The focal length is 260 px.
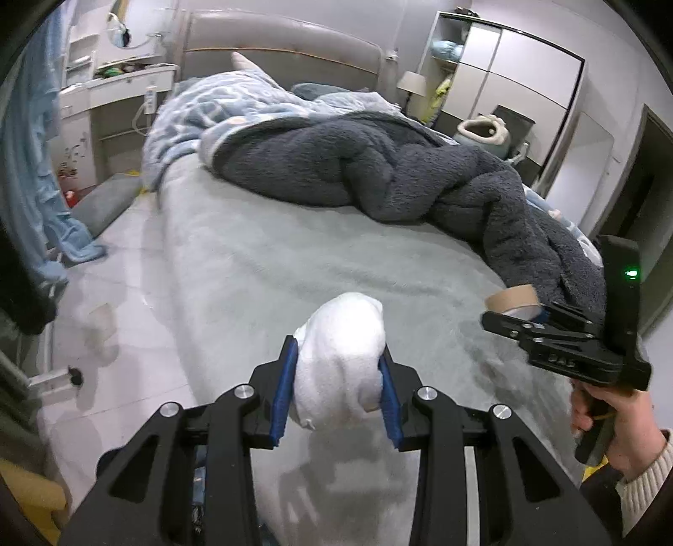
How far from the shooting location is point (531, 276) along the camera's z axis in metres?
0.325

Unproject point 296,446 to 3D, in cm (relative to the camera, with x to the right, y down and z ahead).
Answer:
(-2.7, 12.2, 15.7)

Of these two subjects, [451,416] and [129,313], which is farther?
[129,313]

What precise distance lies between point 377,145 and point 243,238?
24.8 centimetres

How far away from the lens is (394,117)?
45.0 centimetres

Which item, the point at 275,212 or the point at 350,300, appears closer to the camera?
the point at 350,300

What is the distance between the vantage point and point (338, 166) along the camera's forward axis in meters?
0.344

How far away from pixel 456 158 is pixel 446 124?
2.206 metres

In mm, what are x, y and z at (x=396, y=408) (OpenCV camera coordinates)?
(21, 44, 77)

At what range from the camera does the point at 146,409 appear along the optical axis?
1.464 ft

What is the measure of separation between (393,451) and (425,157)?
396 millimetres

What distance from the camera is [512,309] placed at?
7.11 inches

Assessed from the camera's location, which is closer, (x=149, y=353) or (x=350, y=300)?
(x=350, y=300)

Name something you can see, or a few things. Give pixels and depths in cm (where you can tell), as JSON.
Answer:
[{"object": "dressing table", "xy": [122, 97]}, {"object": "cardboard tube", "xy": [511, 298], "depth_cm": 18.5}, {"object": "white crumpled paper wad", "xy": [343, 340], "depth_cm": 10.2}]

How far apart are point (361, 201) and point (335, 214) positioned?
0.169 feet

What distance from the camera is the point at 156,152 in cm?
48.9

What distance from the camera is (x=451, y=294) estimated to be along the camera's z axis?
0.994ft

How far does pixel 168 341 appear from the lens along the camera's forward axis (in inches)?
23.46
